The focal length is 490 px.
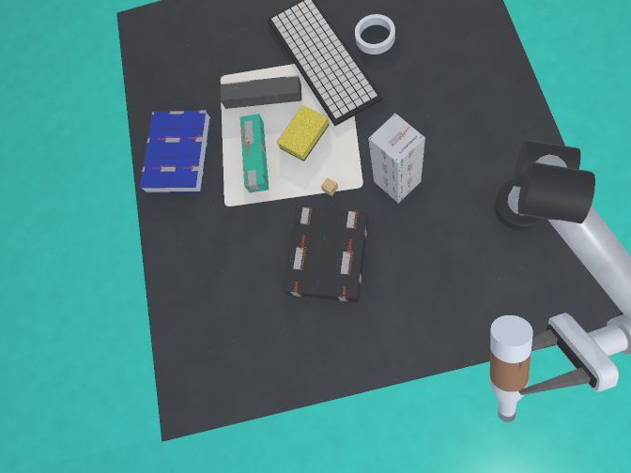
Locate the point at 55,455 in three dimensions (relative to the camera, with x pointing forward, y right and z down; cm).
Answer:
(192.1, -99.0, 83.7)

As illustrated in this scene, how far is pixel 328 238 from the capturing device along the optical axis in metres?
1.01

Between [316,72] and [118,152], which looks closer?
[316,72]

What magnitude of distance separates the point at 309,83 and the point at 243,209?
13.47 inches

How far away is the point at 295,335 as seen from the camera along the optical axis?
1.01 meters

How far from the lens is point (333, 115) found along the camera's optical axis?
113.2 centimetres

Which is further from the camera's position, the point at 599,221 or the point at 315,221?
the point at 315,221

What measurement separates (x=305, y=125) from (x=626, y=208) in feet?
4.67

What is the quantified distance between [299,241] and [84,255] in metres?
1.48

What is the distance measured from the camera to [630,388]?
1.65 meters

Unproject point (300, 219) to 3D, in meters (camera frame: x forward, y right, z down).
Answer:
(1.038, -0.032, -0.037)

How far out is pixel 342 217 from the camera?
1.02 meters

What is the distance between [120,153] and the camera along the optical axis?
228.1 centimetres

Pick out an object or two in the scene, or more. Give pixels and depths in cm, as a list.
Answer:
- sponge (302, 132): 111.2 cm
- bottle (509, 362): 72.0 cm
- box (253, 153): 110.7 cm

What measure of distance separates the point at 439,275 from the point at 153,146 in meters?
0.72

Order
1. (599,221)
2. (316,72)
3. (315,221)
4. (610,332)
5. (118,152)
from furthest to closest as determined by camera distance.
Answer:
(118,152)
(316,72)
(315,221)
(610,332)
(599,221)

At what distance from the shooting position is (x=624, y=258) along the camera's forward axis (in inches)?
28.82

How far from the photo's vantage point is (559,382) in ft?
2.47
